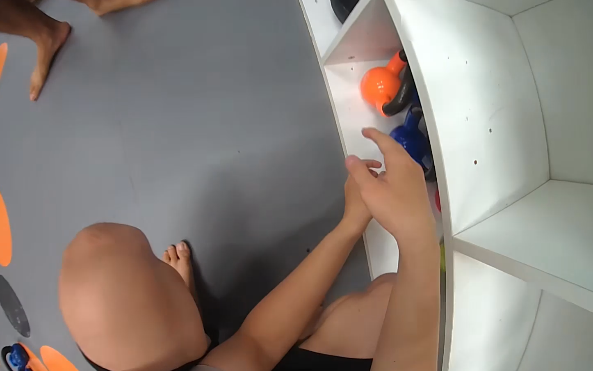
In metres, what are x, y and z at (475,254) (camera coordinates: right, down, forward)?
(0.188, 0.070, 0.209)

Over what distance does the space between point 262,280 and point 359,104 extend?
1.486 feet

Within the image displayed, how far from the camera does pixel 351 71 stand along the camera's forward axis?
0.537 m

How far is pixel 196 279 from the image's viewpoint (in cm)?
52.2

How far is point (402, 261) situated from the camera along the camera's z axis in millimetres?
206

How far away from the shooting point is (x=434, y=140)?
251 millimetres

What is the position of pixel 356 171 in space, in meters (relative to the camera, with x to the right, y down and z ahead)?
(0.061, -0.014, 0.255)

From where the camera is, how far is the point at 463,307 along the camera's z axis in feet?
0.909

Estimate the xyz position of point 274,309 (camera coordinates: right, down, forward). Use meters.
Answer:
(-0.031, 0.168, 0.312)

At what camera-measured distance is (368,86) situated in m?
0.502

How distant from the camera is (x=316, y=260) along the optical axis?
346mm

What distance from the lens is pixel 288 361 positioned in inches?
14.04

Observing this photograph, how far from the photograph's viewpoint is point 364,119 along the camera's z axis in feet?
1.809
